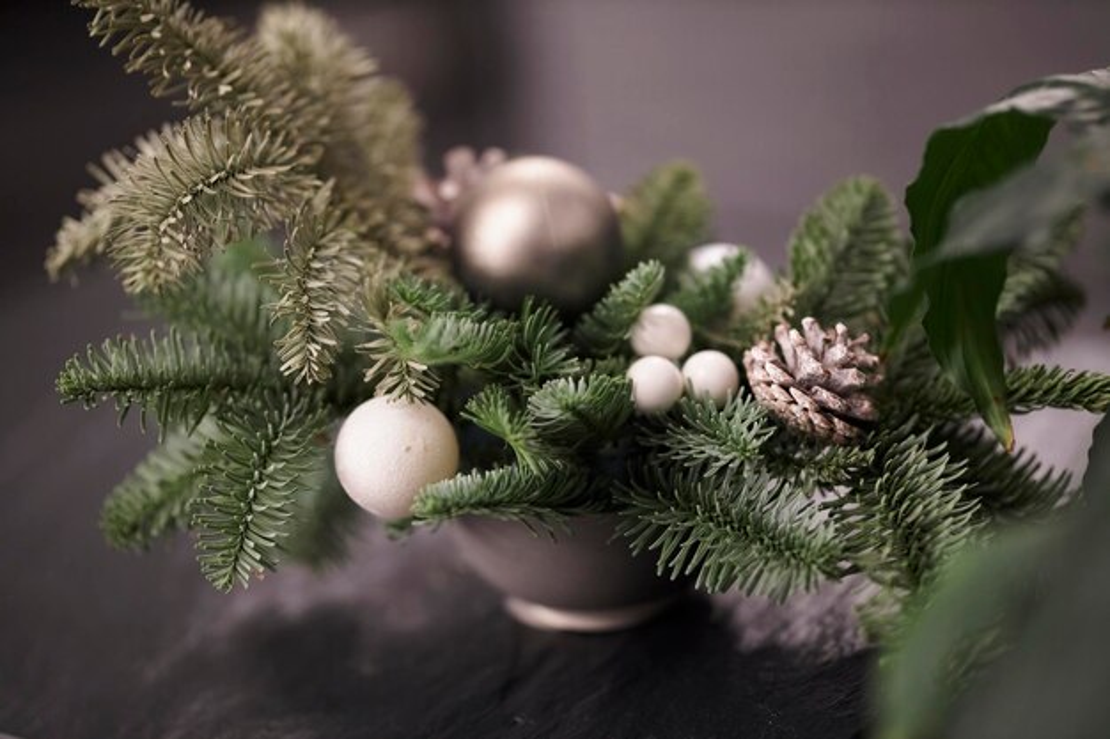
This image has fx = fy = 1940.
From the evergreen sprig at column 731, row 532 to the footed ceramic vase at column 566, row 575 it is 97mm.
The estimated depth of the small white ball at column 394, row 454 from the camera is 700mm.
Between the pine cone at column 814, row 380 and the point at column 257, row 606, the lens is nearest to the pine cone at column 814, row 380.
